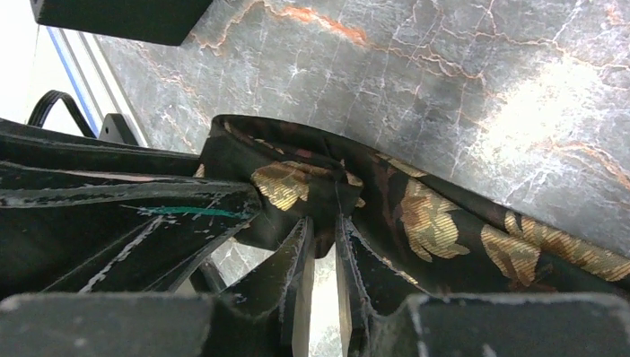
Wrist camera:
Could you check if point (464, 197) is closer to the camera than 0.2 metres? Return a boolean.
Answer:
True
At what distance from the camera does point (553, 249) appear? I need it in m. No need to be exact.
Answer:
About 0.11 metres.
Check whether the distance from the camera to point (197, 152) is below 0.4 metres. Return a boolean.
Answer:
True
For the log: distance between point (197, 152) and point (347, 82)? I need it in m. No need to be exact.
Answer:
About 0.13 metres.
Say whether point (347, 82) is located less than 0.08 metres from the camera that shot this. Return a boolean.
Answer:
False
